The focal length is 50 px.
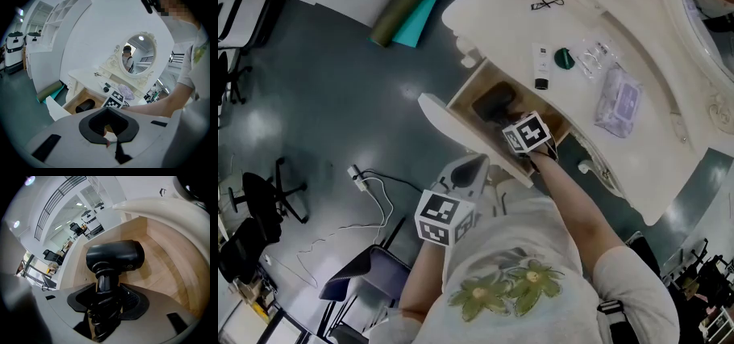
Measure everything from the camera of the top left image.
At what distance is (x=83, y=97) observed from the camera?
1.219ft

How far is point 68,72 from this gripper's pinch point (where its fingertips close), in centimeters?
36.3

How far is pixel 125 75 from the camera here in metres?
0.65

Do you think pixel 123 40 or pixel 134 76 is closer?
pixel 123 40

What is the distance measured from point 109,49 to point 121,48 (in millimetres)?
147

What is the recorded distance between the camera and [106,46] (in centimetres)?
56.0

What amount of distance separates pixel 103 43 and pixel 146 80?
78.7 centimetres

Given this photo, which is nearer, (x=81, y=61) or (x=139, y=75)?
(x=139, y=75)

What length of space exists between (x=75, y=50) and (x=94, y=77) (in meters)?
0.67

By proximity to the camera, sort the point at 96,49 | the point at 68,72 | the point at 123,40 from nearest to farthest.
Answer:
the point at 68,72 → the point at 123,40 → the point at 96,49

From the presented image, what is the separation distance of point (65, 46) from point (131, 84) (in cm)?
128.4

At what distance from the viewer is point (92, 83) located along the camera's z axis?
0.35 meters

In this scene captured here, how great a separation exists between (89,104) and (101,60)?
57.5cm

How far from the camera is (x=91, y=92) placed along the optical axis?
1.381ft

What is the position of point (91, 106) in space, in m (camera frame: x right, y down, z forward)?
(-0.084, 0.132, 0.269)

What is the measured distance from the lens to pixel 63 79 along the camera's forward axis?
3.013 ft

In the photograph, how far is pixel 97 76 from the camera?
472 mm

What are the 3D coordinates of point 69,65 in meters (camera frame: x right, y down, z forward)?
(-0.666, -0.331, 0.771)

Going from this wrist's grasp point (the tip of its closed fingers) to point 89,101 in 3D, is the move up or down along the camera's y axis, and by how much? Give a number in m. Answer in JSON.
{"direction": "down", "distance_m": 0.059}

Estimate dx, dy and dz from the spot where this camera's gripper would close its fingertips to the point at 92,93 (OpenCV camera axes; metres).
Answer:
(-0.122, 0.035, 0.312)

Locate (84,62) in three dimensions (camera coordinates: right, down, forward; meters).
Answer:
(-0.329, -0.328, 0.700)

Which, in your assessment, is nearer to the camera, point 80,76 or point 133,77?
point 80,76

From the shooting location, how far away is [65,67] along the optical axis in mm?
797

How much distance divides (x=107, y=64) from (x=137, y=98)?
0.57 metres

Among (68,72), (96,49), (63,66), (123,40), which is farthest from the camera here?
(63,66)

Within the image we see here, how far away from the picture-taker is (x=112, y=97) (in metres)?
0.18

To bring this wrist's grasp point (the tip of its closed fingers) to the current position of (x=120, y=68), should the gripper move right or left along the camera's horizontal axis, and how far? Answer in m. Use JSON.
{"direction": "right", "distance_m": 0.192}
